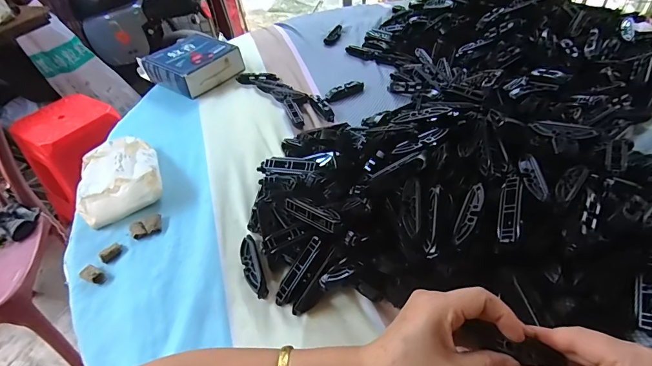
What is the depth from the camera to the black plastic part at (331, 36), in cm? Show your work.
Opposite edges: (342, 25), (325, 45)
Physical size across the line of sight ≈ 6.0 cm
Apparent size = √((342 − 325)² + (45 − 25)²) = 26 px
Focal length ≈ 360 px
Depth = focal length × physical size / apparent size = 360 × 6.0 / 26 = 83.1 cm
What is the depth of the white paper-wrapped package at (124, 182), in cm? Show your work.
Opposite edges: (118, 137), (118, 220)
Physical size across the line of sight ≈ 11.7 cm
Apparent size = 220 − 137 = 83 px
Depth = focal length × physical size / apparent size = 360 × 11.7 / 83 = 50.7 cm
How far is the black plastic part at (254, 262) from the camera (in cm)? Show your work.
Opposite edges: (245, 235), (260, 299)
Physical size across the line of sight ≈ 7.2 cm
Apparent size = √((260 − 245)² + (299 − 235)²) = 66 px
Depth = focal length × physical size / apparent size = 360 × 7.2 / 66 = 39.3 cm
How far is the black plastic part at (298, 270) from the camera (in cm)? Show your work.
Opposite edges: (318, 237), (276, 304)
Physical size across the line of sight ≈ 8.2 cm
Apparent size = √((318 − 276)² + (304 − 237)²) = 79 px
Depth = focal length × physical size / apparent size = 360 × 8.2 / 79 = 37.4 cm
